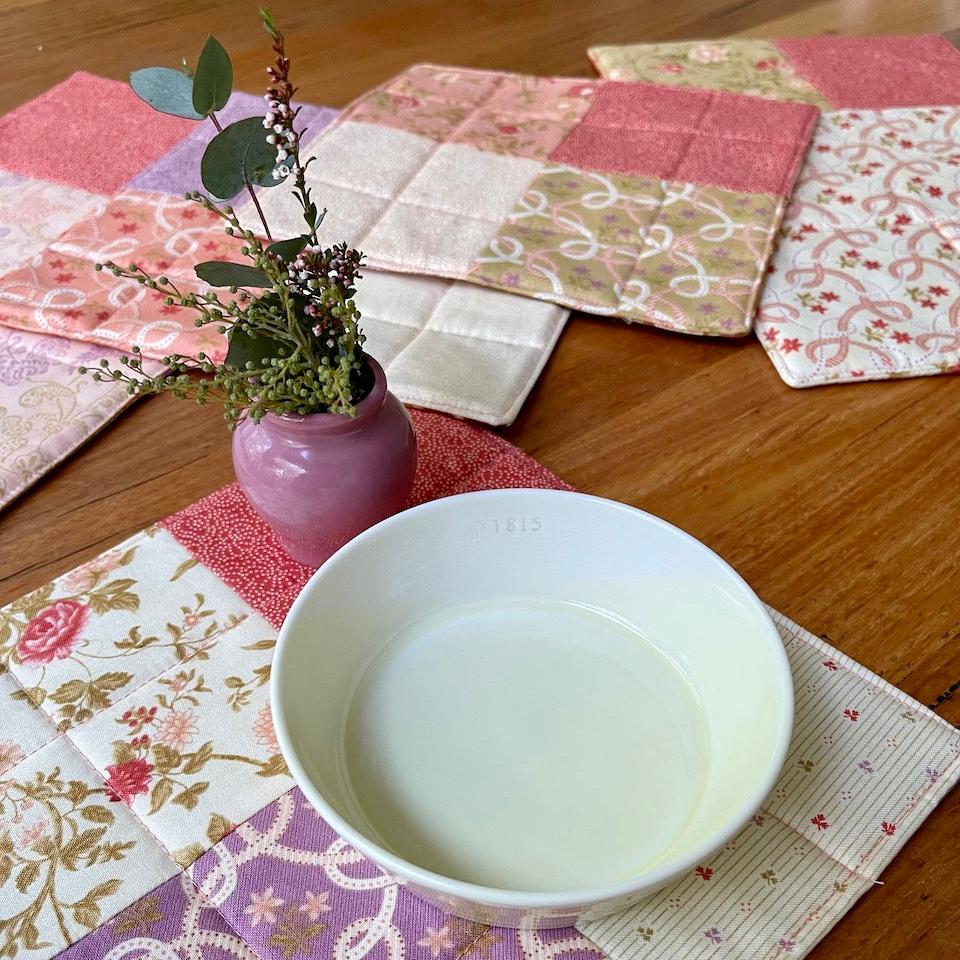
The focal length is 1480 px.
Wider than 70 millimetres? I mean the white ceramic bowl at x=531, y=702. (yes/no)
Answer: Yes.
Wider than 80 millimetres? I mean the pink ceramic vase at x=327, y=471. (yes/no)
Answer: No.
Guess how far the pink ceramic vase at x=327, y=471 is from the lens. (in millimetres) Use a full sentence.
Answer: From where the picture was taken, the pink ceramic vase at x=327, y=471 is about 486 millimetres away.
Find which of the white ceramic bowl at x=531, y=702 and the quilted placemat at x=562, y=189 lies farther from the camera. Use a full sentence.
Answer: When the white ceramic bowl at x=531, y=702 and the quilted placemat at x=562, y=189 are compared by camera distance, the farther is the quilted placemat.
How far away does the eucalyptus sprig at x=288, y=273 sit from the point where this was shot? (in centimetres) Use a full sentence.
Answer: The eucalyptus sprig at x=288, y=273 lies at roughly 45.1 centimetres from the camera.
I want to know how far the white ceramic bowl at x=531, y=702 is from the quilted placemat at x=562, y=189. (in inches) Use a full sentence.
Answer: The straight-line distance between the white ceramic bowl at x=531, y=702 and the quilted placemat at x=562, y=189 is 12.6 inches.
